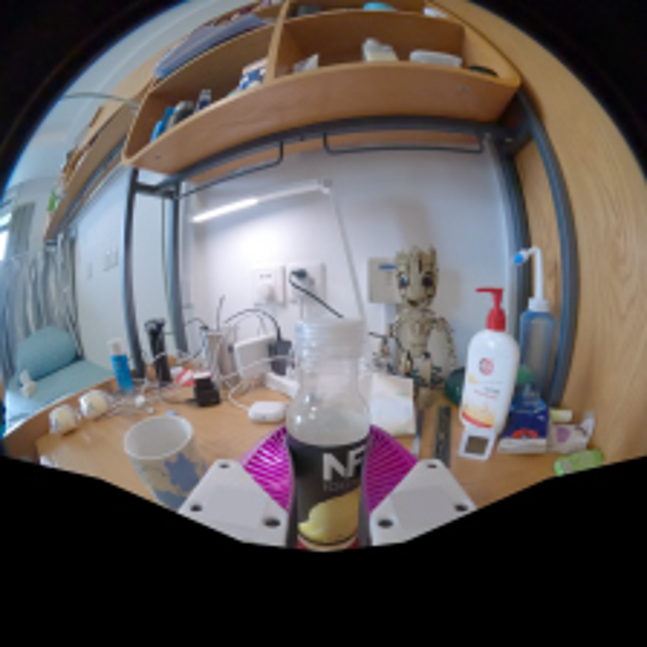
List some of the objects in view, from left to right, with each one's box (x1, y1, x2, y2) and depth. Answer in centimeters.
small blue bottle: [110, 338, 133, 393], 38.7 cm
white mug: [124, 416, 205, 508], 21.6 cm
white power strip: [263, 373, 298, 399], 48.5 cm
white pump bottle: [459, 289, 520, 459], 26.0 cm

